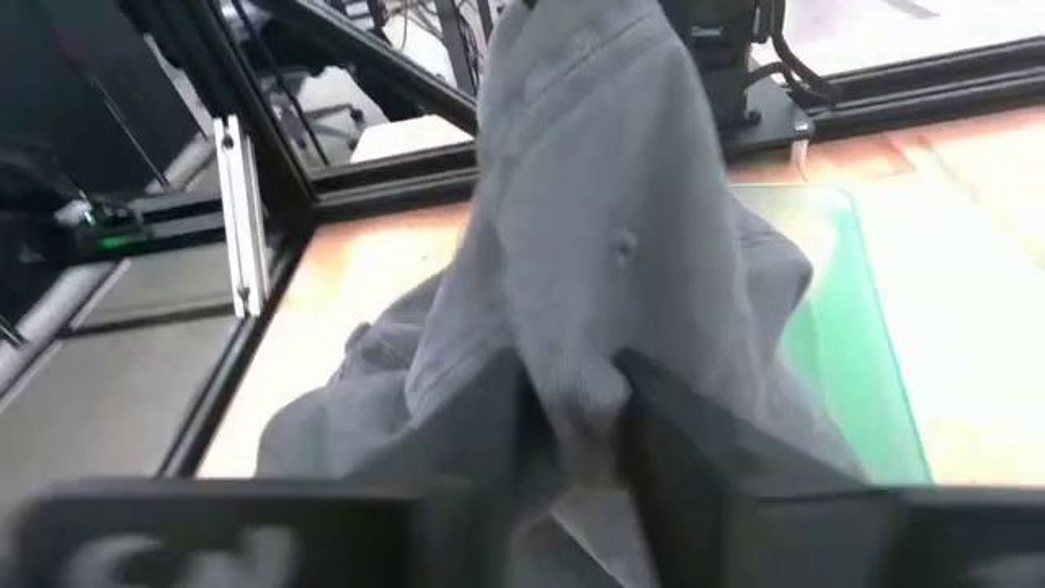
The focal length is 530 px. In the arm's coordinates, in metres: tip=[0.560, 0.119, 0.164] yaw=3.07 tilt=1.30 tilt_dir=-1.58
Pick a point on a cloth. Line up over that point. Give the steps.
Cloth: at (604, 213)
Going straight down, the gripper lands at: (572, 379)
Offset right in the picture ≈ 0.012 m
Offset up in the picture ≈ 0.013 m
Picture right, in the arm's axes = (cos(yaw), sin(yaw)) = (cos(3.07), sin(3.07)) = (-0.997, 0.072)
Picture up, in the arm's axes = (-sin(yaw), cos(yaw)) = (-0.072, -0.997)
Move = offset right × picture right + offset up × picture up = 0.012 × (-0.997, 0.072) + 0.013 × (-0.072, -0.997) = (-0.013, -0.012) m
Target = tip + move = (0.560, 0.119) + (-0.013, -0.012) = (0.547, 0.107) m
Distance to move = √((-0.013)² + (-0.012)²) = 0.018 m
Already lined up (within 0.02 m)? 0.018 < 0.02, so yes
